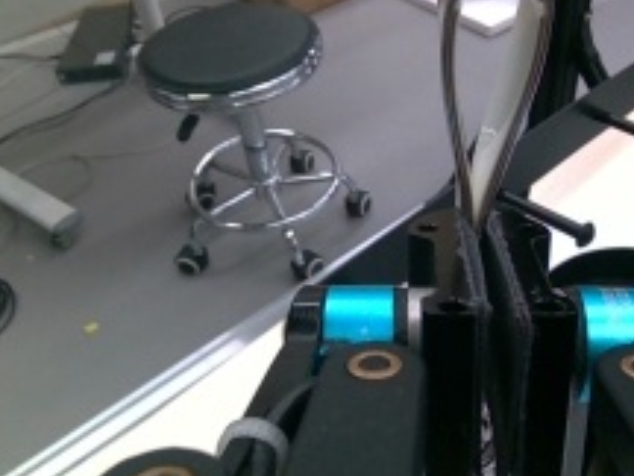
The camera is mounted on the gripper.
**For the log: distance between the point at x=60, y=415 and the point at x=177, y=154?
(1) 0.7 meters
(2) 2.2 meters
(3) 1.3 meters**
(1)

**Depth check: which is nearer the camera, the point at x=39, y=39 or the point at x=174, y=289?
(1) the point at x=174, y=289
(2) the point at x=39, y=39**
(1)

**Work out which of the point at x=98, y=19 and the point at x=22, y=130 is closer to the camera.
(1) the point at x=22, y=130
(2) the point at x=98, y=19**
(1)

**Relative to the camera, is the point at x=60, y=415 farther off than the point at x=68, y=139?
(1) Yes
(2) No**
(2)

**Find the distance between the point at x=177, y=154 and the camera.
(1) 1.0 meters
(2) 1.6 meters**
(2)

